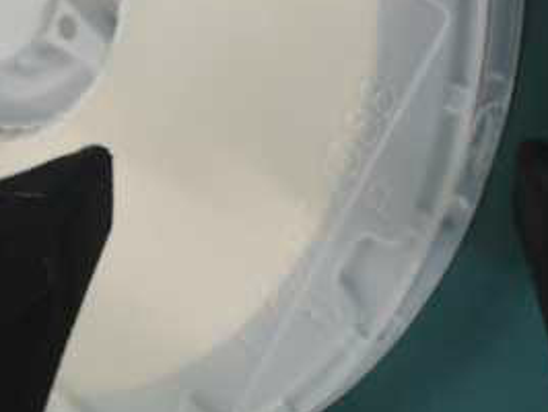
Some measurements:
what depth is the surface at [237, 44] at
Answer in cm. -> 18 centimetres.
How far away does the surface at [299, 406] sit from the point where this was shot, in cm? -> 19 centimetres.
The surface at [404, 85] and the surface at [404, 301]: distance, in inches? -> 1 inch.
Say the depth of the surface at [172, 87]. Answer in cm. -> 19 centimetres.
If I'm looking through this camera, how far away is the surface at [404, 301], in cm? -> 18 centimetres.
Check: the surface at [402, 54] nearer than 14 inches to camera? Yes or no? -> Yes.
